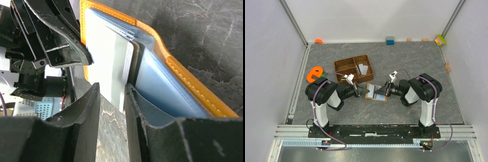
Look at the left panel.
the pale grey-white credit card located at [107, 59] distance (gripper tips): 23 mm
